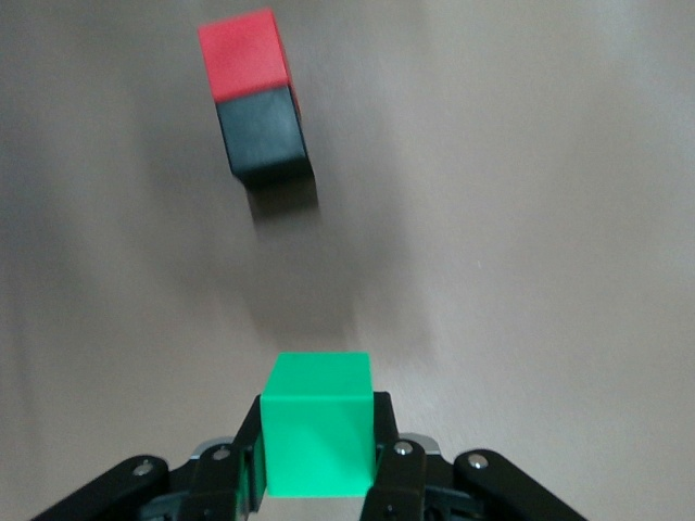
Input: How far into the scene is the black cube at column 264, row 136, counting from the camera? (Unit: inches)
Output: 7.1 in.
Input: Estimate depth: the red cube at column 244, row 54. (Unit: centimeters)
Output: 18.2 cm.
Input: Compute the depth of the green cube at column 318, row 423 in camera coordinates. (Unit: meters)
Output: 0.124 m.
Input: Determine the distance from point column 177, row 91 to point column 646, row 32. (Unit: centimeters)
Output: 25.1 cm.
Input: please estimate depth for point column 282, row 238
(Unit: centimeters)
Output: 21.8 cm.
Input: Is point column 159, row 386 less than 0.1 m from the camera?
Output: No.
